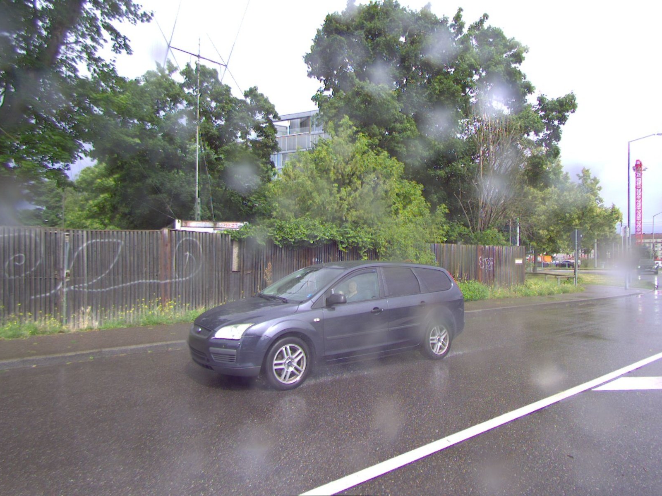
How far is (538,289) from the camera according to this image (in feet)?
57.2

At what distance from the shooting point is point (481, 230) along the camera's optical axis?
1683cm

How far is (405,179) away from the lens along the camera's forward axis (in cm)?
1990

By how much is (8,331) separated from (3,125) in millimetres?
9969

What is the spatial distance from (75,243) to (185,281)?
240 cm

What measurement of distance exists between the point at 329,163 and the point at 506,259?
8.80m

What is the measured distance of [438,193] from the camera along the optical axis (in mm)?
18810

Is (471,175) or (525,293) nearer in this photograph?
(525,293)

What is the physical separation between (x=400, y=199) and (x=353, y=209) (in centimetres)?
285

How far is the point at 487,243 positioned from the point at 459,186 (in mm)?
5743

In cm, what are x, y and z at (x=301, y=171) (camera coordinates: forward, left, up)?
(1512, 110, 273)

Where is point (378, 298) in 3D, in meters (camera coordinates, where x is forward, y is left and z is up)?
(5.57, -0.66, -0.67)

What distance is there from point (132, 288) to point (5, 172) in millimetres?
10314

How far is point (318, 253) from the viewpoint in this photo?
12.0 metres

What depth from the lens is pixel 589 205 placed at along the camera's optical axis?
32.5 m

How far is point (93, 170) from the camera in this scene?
132 ft

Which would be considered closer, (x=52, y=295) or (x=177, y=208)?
(x=52, y=295)

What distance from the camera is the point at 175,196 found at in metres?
26.2

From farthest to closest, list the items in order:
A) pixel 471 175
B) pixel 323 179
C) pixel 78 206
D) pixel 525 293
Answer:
1. pixel 78 206
2. pixel 471 175
3. pixel 525 293
4. pixel 323 179

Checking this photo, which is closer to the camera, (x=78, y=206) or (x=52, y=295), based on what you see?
(x=52, y=295)

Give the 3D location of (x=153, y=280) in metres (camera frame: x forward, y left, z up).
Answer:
(9.37, 4.05, -0.72)

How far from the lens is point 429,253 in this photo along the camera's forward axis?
1288cm

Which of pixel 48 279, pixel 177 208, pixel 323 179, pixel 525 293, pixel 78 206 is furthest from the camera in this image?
pixel 78 206
